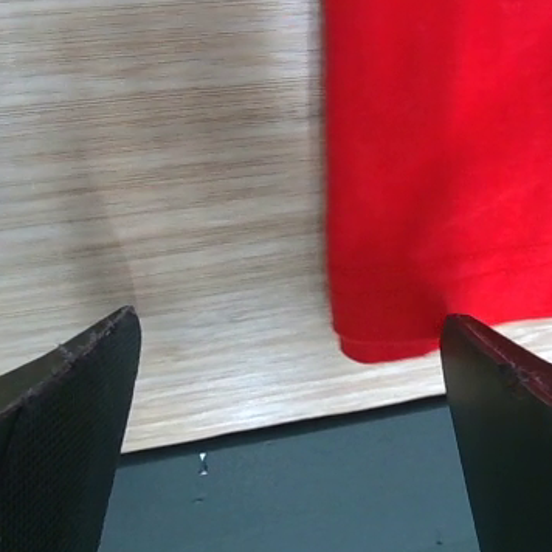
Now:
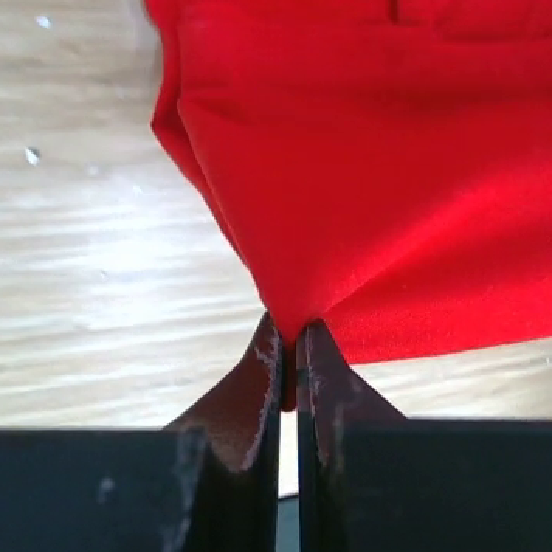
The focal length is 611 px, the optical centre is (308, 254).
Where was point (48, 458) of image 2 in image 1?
on the gripper
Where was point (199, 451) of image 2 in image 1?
on the gripper
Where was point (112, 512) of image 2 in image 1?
on the gripper
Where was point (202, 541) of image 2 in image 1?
on the gripper
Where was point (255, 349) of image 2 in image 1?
on the gripper
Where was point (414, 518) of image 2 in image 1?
on the gripper
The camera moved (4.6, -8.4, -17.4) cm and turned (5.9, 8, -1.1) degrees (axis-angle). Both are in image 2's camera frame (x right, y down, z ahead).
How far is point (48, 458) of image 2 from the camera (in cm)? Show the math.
Same point in image 1: it moves with the camera, so can't triangulate
Depth by eye ≈ 3.2 cm
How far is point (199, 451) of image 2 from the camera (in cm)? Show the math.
Same point in image 1: it moves with the camera, so can't triangulate
Depth by eye ≈ 3.5 cm
